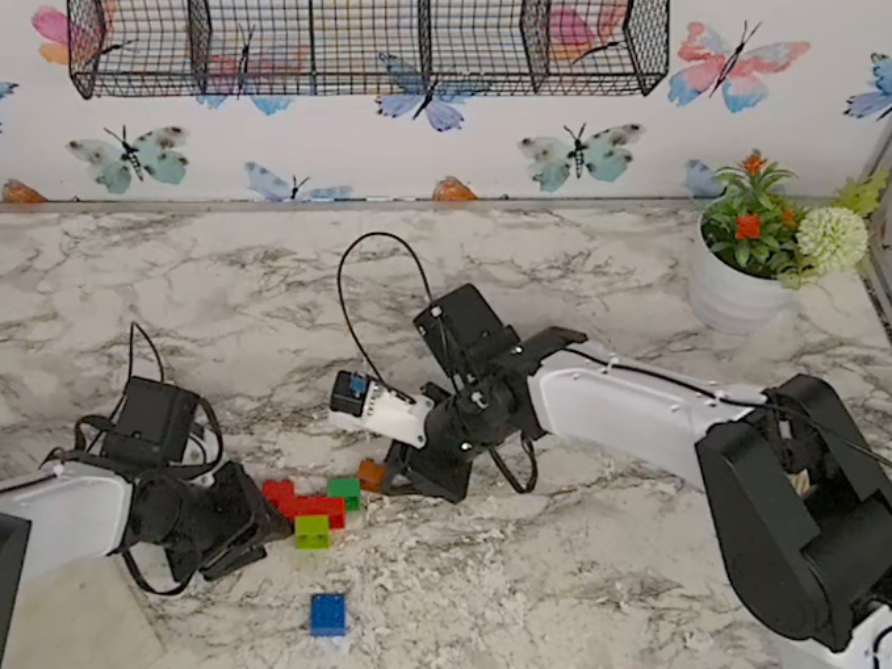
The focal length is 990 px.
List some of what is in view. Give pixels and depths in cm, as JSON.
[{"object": "blue lego brick", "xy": [330, 611], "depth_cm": 89.0}, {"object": "potted flower plant", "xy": [753, 251], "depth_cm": 100.7}]
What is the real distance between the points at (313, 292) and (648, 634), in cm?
51.3
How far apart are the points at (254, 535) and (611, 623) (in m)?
0.339
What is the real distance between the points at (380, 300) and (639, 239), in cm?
33.5
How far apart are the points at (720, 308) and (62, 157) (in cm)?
79.2
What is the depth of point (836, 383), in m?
1.068
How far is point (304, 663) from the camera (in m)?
0.879
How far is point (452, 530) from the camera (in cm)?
95.9
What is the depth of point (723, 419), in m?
0.584
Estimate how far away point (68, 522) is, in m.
0.618
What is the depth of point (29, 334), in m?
1.116
